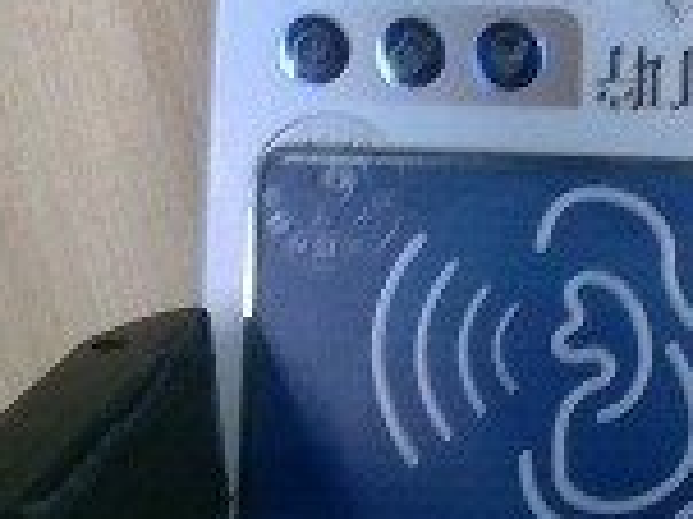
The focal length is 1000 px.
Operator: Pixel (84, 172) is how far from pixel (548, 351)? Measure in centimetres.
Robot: Approx. 8 centimetres
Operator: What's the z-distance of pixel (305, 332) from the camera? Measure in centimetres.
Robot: Approx. 9 centimetres
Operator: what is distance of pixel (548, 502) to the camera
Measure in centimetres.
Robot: Approx. 9 centimetres
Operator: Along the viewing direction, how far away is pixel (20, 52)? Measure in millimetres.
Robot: Approx. 153 millimetres
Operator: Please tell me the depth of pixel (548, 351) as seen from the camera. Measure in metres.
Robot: Approx. 0.09 metres
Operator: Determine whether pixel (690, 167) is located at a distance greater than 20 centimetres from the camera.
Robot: No
